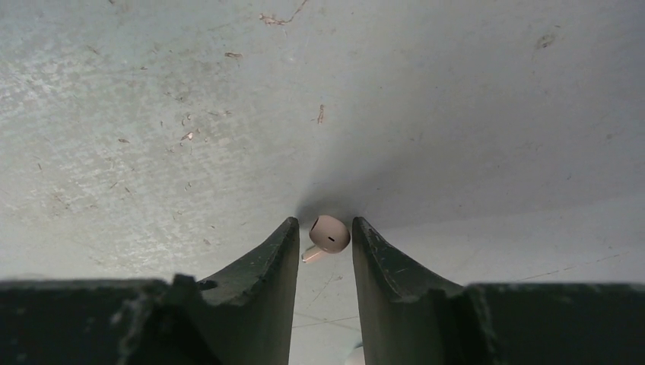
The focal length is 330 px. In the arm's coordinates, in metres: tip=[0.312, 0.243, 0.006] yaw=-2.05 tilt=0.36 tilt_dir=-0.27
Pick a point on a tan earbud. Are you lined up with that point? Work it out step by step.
Tan earbud: pixel (328, 233)
Going straight down, the gripper lands at: (323, 222)
Error right in the picture ≈ 0.002 m
Error up in the picture ≈ -0.001 m
Picture right, in the arm's axes = (cos(yaw), sin(yaw)) = (cos(-2.05), sin(-2.05)) = (-0.461, -0.887)
Picture up, in the arm's axes = (-sin(yaw), cos(yaw)) = (0.887, -0.461)
Move = error right × picture right + error up × picture up = 0.002 × (-0.461, -0.887) + (-0.001) × (0.887, -0.461) = (-0.002, -0.001) m
Target = tip + move = (0.312, 0.243) + (-0.002, -0.001) = (0.310, 0.242) m
Length of the move = √((-0.002)² + (-0.001)²) = 0.002 m
Lined up (within 0.02 m)? 0.002 < 0.02, so yes
